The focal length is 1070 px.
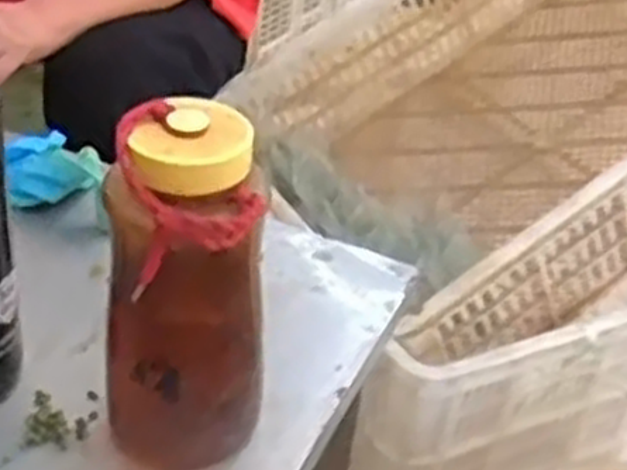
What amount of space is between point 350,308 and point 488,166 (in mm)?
538

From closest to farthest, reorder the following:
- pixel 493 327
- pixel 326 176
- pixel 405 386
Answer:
pixel 405 386, pixel 493 327, pixel 326 176

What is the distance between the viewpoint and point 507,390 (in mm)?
1004

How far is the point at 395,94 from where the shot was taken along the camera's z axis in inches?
52.96

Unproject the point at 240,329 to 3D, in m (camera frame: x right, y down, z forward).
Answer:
(-0.041, 0.054, 0.603)

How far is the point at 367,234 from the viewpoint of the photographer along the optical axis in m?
1.072

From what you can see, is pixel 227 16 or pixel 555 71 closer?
pixel 227 16

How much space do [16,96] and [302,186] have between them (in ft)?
1.170

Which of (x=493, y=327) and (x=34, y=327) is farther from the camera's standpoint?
(x=493, y=327)

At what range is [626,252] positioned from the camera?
3.476 ft

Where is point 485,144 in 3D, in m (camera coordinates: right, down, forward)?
(0.206, -0.109, 1.279)

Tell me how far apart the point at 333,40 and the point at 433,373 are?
1.655ft

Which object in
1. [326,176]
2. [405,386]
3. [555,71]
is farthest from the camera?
[555,71]

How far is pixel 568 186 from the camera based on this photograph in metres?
1.174

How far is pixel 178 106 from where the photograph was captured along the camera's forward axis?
0.542 metres

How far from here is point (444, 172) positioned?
130.8cm

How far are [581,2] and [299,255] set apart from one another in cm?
71.1

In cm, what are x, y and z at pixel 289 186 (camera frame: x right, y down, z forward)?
(-2.5, -5.2, 113.6)

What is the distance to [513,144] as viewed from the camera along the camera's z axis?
1.241m

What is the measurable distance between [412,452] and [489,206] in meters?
0.348

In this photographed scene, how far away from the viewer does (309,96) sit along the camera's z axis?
50.38 inches

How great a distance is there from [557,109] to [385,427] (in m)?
0.472

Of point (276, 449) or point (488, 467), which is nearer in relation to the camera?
point (276, 449)
